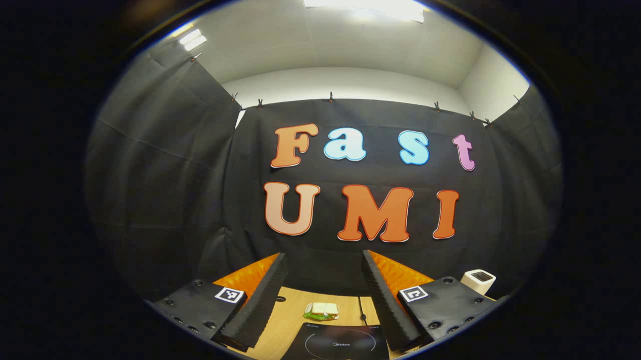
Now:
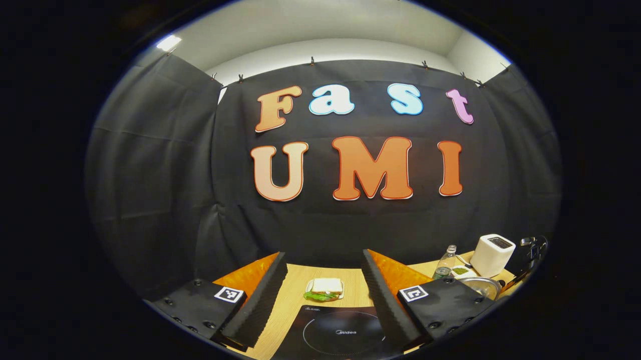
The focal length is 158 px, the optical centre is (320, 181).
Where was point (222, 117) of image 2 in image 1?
[238, 143]
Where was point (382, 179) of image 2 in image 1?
[383, 225]
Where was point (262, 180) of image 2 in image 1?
[272, 214]
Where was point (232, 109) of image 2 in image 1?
[249, 136]
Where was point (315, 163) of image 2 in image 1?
[324, 205]
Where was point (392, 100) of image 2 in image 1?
[402, 149]
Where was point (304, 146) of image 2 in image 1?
[316, 189]
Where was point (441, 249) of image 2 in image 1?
hidden
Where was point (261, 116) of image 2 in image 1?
[277, 151]
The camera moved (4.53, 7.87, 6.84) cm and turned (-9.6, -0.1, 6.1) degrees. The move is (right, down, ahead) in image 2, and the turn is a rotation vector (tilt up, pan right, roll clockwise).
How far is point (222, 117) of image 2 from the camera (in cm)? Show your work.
Same point in image 1: (238, 143)
Lens distortion: too large to triangulate
Depth by eye ≈ 71.7 cm
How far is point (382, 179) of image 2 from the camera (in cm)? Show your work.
Same point in image 1: (383, 225)
Lens distortion: too large to triangulate
Depth by eye ≈ 54.3 cm
